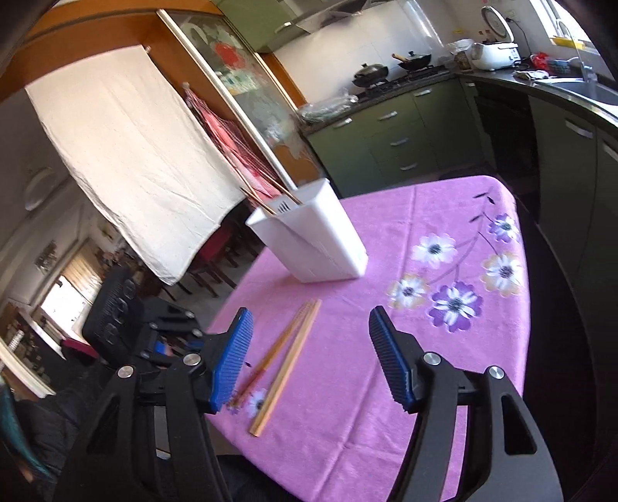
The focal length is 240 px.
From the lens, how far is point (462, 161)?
4.800 ft

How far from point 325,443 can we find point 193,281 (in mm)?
3087

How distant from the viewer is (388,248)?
1.289ft

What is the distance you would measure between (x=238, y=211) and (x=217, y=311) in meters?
0.971

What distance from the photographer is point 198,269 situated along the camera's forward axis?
6.451ft

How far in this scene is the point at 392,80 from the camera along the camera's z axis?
4.749 ft

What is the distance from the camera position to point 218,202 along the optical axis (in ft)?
4.371

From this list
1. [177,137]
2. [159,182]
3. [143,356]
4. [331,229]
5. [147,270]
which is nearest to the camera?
[143,356]

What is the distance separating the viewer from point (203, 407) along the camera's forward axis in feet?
0.200

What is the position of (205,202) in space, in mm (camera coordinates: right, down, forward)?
(-578, -296, 1248)

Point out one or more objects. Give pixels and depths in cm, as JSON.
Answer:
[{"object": "holder", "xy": [320, 239], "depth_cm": 34.2}, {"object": "white cloth", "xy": [127, 155], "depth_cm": 83.7}]

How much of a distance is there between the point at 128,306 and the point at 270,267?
39.0cm

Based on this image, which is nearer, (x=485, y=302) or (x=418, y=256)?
(x=485, y=302)

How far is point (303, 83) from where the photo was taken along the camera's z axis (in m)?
1.811

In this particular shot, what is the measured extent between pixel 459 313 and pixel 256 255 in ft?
6.859

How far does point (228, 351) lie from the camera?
0.087m

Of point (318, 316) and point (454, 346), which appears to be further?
point (318, 316)

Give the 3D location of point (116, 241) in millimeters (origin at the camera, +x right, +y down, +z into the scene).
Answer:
(-3925, -268, 3736)
